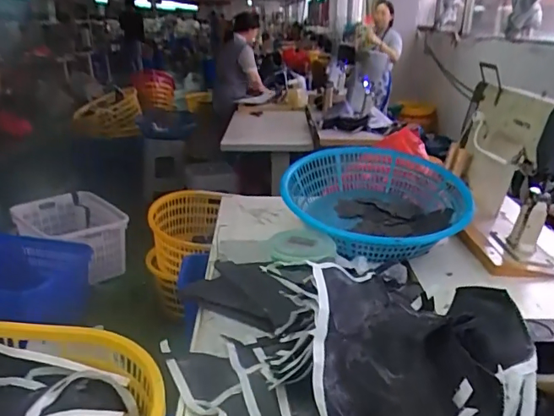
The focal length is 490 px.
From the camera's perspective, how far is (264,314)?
107.6 cm

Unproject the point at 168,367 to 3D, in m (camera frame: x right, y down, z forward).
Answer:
(-0.210, 0.308, 0.941)

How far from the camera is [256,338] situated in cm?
104.0

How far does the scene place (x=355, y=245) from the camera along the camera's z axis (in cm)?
129.5

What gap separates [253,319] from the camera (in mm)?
1080

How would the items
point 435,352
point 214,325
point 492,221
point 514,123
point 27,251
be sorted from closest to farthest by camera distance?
point 435,352
point 214,325
point 514,123
point 492,221
point 27,251

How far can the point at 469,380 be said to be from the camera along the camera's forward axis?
0.627 m

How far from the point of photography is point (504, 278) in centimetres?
130.3

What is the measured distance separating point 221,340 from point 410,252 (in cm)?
58.6

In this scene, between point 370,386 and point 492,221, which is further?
point 492,221

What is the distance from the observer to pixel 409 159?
5.923 feet

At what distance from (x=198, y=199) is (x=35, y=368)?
1.637m

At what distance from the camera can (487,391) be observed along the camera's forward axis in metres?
0.617

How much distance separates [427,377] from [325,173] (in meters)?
1.152

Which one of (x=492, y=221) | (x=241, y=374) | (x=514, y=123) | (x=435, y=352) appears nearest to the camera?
(x=435, y=352)

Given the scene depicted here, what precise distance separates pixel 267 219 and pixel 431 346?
3.803 feet

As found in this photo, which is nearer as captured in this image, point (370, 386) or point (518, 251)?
point (370, 386)

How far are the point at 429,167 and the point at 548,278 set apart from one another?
601mm

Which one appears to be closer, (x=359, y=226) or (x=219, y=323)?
(x=219, y=323)

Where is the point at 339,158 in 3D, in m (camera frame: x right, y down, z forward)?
(0.221, -0.176, 1.735)

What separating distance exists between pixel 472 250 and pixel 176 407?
1.117m

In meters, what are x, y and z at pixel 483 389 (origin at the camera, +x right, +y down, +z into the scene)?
(0.263, 0.231, 0.620)
